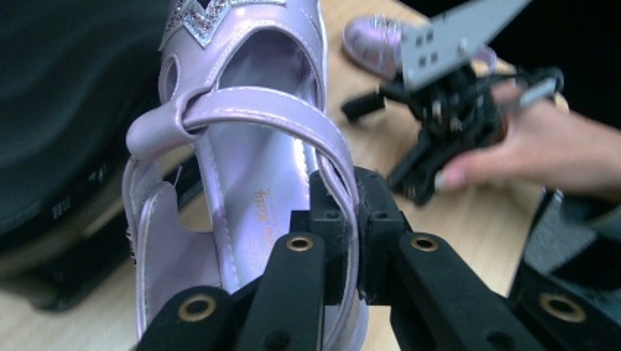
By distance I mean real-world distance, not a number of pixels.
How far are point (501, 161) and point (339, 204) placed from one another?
0.189 metres

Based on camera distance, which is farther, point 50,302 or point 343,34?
point 343,34

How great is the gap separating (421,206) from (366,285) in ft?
0.676

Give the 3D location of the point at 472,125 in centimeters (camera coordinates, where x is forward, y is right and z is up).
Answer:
(21.6, 11.0, 3.5)

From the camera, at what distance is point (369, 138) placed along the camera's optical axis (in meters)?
0.318

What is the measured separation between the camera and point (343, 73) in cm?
35.9

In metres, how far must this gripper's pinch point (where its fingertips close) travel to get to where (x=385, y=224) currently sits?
0.035

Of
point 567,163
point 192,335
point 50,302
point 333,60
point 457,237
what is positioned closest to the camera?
point 192,335

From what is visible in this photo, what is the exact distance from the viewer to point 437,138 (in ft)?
0.759

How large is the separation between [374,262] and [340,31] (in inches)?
14.83

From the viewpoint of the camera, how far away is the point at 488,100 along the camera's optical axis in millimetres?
214

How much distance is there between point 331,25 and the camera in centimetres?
40.1

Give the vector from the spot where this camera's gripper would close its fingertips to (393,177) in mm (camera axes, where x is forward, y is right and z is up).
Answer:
(141, 56, 6)

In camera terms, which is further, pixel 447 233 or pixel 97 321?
pixel 447 233

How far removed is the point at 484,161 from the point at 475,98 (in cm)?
4.6

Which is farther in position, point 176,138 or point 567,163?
point 567,163

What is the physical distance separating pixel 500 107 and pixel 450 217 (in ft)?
0.343

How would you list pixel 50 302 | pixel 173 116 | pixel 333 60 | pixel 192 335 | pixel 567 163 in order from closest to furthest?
pixel 192 335 → pixel 173 116 → pixel 50 302 → pixel 567 163 → pixel 333 60

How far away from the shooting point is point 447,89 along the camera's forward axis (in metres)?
0.212

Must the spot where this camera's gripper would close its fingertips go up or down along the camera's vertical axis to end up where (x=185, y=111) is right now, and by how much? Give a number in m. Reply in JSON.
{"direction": "up", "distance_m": 0.024}

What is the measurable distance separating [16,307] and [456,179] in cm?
30.3

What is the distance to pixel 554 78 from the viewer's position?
0.778 feet

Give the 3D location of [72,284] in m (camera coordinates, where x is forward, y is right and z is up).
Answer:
(0.198, -0.150, -0.068)

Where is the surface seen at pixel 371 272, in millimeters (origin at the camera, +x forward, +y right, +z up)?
(83, 16, -25)

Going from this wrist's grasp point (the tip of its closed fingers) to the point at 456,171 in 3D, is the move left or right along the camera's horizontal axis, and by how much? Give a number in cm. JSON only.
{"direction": "right", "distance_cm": 9.7}

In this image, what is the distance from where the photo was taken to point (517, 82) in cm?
24.3

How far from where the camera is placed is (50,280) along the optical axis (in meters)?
0.194
